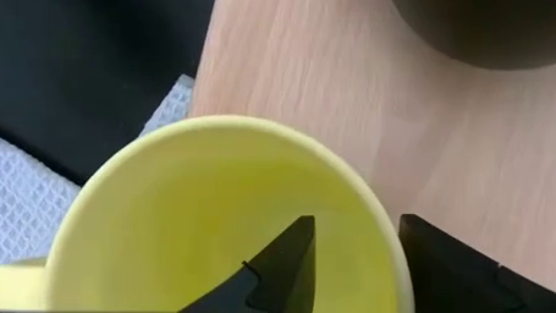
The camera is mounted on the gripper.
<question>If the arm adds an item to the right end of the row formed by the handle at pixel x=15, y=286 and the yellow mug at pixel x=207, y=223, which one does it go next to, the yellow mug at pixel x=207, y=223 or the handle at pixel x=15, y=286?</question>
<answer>the yellow mug</answer>
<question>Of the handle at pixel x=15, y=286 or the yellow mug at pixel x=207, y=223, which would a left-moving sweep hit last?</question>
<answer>the handle</answer>
